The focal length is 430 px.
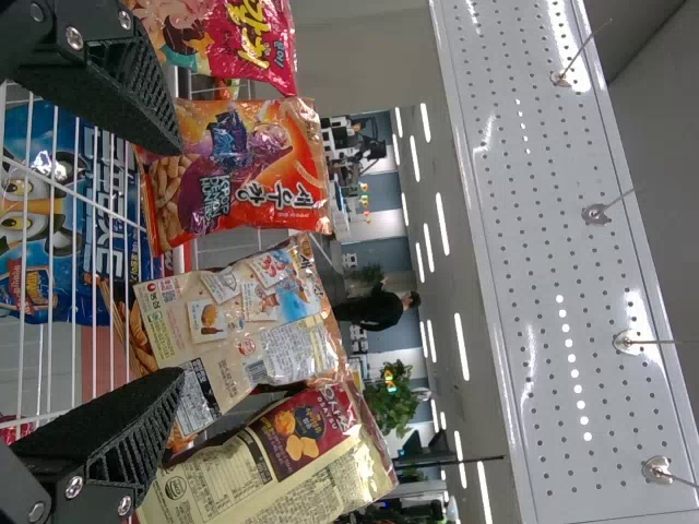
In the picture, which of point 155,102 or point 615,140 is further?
point 615,140

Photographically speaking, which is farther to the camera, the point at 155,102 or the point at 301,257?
the point at 301,257

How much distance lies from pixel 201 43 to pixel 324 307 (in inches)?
11.92

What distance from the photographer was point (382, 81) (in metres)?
2.30

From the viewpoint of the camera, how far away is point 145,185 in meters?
0.44

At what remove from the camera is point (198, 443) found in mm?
398

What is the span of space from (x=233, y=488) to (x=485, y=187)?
1.318 feet

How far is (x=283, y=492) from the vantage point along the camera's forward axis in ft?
1.26

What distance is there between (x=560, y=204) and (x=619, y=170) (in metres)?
0.08

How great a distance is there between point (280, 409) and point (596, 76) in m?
0.53

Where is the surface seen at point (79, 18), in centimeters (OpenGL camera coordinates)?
(-6.5, 5.7, -10.1)

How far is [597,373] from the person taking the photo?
17.76 inches

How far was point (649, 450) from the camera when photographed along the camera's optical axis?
1.428 ft

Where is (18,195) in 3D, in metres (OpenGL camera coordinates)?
(-0.343, 0.065, -0.435)

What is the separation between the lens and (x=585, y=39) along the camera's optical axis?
0.51 metres

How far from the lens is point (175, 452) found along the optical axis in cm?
37.2

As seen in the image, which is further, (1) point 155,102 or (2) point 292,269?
(2) point 292,269

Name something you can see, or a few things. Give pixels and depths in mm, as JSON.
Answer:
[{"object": "beige-backed bag", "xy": [240, 321], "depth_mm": 405}, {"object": "pegboard", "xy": [568, 274], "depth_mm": 472}, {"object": "orange bag", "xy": [245, 170], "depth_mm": 456}]
